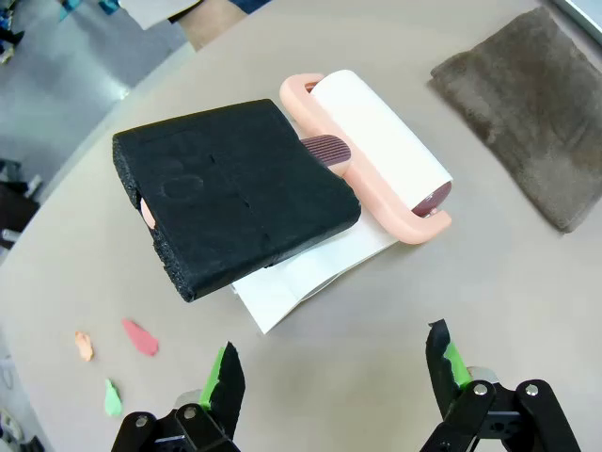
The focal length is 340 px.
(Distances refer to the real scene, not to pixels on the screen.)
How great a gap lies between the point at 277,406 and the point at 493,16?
402mm

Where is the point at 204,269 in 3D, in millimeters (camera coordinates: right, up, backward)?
(-33, -13, -114)

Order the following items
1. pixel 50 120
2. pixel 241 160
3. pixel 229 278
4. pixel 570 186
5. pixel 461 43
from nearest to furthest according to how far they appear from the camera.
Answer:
pixel 229 278
pixel 241 160
pixel 570 186
pixel 461 43
pixel 50 120

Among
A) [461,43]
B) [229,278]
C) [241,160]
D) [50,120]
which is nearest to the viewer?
[229,278]

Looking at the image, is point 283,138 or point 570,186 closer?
point 283,138

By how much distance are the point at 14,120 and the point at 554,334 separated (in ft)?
6.27

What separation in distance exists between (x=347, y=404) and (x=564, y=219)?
21.4 cm

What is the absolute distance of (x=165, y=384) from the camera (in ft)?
0.82

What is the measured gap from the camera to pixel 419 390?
0.710 ft

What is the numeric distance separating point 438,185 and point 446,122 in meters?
0.10

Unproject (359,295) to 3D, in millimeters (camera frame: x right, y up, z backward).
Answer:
(41, -45, -236)

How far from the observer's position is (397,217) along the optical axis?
0.583 feet

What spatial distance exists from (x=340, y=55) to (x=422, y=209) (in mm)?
169

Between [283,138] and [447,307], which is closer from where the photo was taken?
[283,138]

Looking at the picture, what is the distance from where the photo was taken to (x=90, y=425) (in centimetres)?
25.8

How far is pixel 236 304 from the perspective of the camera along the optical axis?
0.25m

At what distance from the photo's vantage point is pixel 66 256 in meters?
0.29

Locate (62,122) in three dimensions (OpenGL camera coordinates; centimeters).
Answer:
(-110.6, 50.0, -125.4)

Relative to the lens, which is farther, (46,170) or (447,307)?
(46,170)

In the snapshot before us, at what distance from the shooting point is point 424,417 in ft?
0.69

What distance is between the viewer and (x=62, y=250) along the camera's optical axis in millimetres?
294

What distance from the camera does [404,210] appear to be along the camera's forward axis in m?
0.18

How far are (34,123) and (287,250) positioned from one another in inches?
67.46
